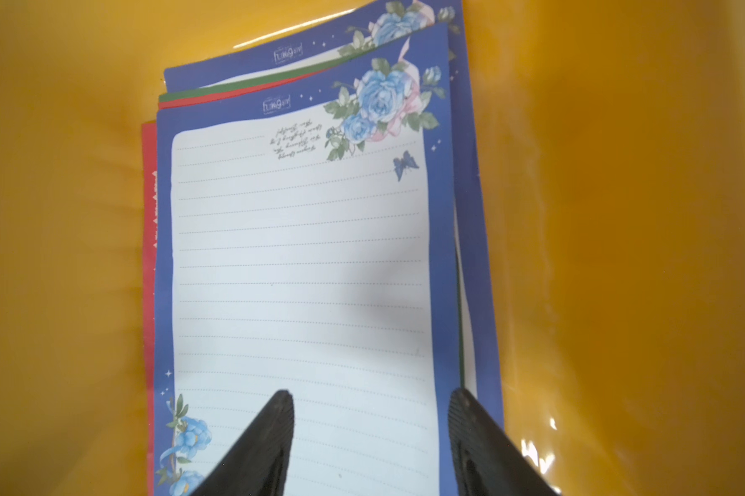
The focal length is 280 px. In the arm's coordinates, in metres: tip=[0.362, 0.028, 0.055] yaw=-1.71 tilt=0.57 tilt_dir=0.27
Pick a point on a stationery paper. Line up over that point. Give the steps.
Stationery paper: pixel (300, 242)
Spot straight below the gripper: (383, 371)
Gap right in the image ≈ -0.041 m
Gap up in the image ≈ 0.055 m
Image right, in the arm's axes = (cos(yaw), sin(yaw)) = (cos(-1.71), sin(-1.71)) = (-0.139, -0.990)
Image up, in the arm's axes = (-sin(yaw), cos(yaw)) = (0.990, -0.139)
Move = gap right × image right + gap up × image up = -0.041 × (-0.139, -0.990) + 0.055 × (0.990, -0.139) = (0.060, 0.033) m
Goal = tip + move = (0.362, 0.028) + (0.060, 0.033) = (0.422, 0.061) m
Distance to move = √(0.060² + 0.033²) = 0.068 m
Lined up before moving (within 0.02 m)? 0.068 ≥ 0.02, so no
